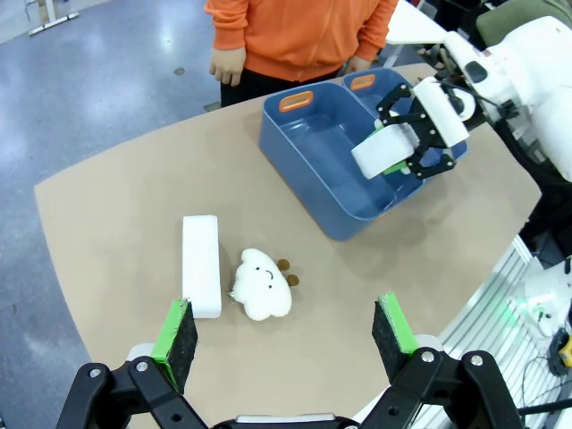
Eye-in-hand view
Relative to the camera, point (214, 180) sits at a depth of 0.55 metres.
The depth of point (199, 294) is 0.38 metres.
The camera depth at point (264, 135) is 0.56 metres.
The estimated depth of point (243, 49) from the camera is 0.69 metres.
In camera coordinates, point (517, 349) has a depth of 0.70 metres.
Between point (248, 13) and point (421, 370), the more distant from the lens is point (248, 13).
